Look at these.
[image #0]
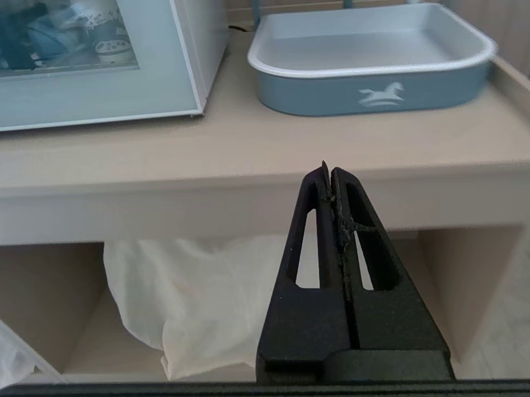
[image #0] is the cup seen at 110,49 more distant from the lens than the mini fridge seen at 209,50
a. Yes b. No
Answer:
b
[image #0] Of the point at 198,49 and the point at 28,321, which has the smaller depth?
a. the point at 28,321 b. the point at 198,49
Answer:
b
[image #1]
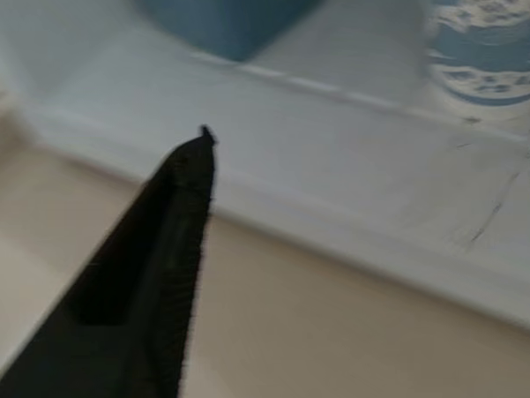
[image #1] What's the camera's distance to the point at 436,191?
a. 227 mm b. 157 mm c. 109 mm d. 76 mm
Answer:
a
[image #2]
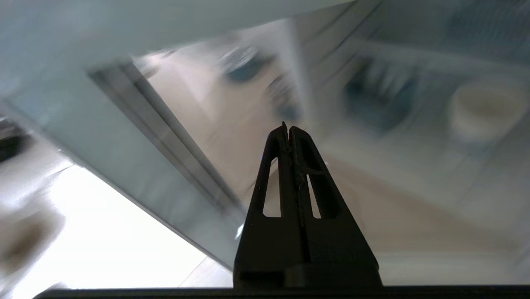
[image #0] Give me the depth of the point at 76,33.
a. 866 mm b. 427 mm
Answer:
b
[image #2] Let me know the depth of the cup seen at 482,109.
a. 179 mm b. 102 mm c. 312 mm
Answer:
c
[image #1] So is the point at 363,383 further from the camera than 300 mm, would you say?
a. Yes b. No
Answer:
b
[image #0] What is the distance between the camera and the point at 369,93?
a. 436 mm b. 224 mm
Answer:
a
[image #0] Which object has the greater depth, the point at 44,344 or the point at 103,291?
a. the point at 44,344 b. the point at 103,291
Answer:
b
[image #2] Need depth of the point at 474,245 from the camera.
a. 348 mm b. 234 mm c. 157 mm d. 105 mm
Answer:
a
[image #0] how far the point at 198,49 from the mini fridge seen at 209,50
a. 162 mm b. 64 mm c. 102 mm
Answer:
b
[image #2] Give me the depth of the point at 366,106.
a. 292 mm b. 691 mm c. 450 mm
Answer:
c
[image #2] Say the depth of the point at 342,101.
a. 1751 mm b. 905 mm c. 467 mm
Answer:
c
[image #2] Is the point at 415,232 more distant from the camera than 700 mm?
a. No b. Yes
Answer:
a
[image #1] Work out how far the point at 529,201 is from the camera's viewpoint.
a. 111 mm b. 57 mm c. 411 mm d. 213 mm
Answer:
d
